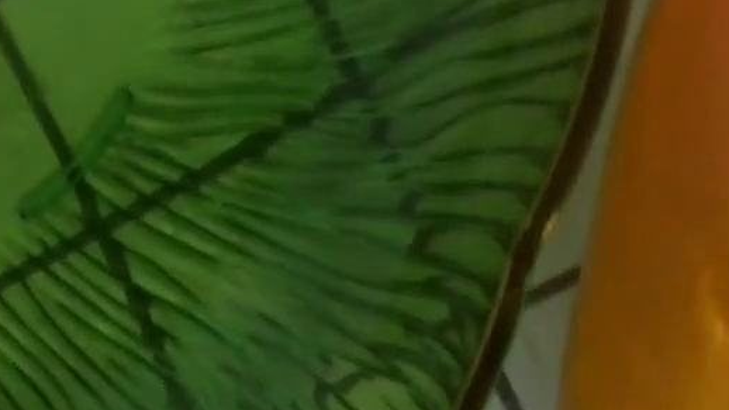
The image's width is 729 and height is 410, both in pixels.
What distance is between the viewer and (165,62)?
0.664 feet

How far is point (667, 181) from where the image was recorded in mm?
137

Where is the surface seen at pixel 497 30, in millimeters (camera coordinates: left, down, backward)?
(-18, -24, -175)

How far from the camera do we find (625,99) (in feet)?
0.490

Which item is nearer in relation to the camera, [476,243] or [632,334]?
[632,334]

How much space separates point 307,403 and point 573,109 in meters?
0.063

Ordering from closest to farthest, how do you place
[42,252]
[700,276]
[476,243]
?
1. [700,276]
2. [476,243]
3. [42,252]

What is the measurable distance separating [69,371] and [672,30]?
0.375 ft

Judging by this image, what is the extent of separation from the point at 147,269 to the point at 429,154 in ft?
0.169

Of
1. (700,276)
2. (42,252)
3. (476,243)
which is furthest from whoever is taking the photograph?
(42,252)

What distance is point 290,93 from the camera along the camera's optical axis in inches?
7.74

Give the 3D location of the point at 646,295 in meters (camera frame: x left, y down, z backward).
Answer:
(-0.031, 0.010, -0.138)

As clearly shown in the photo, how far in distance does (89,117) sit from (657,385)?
0.355 feet

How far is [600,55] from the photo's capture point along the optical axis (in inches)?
5.87

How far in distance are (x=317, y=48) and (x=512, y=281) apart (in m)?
0.058

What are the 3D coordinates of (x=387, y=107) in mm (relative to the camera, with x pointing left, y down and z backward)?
(-3, -14, -190)

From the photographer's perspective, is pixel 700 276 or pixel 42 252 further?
pixel 42 252

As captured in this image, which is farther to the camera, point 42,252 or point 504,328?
point 42,252

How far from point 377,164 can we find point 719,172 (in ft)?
0.221

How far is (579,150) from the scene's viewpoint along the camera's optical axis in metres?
0.151

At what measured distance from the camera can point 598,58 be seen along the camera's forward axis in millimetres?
149

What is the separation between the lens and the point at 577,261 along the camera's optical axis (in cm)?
18.6

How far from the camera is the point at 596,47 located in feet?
0.489
